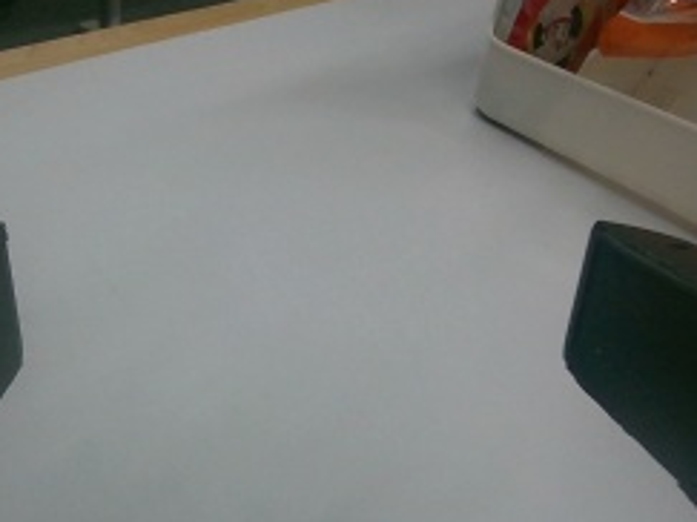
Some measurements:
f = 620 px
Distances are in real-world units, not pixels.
Q1. How far is the spot at pixel 652,144 from the spot at pixel 434,466?
A1. 0.227 m

Q2. I need to know: is the spot at pixel 202,262 over 0.6 m from the camera?
A2. no

Q3. Depth ordering question: the spot at pixel 589,32 in front of the spot at pixel 511,491 relative to the camera?
A3. no

Q4. Which sits closer to the camera, the spot at pixel 434,466 or the spot at pixel 652,144, in this frame?
A4. the spot at pixel 434,466

Q5. Next, the distance between the spot at pixel 457,90 and the spot at pixel 202,262.
A5. 0.259 m

Q6. farther from camera: the spot at pixel 457,90 or the spot at pixel 70,371?
A6. the spot at pixel 457,90

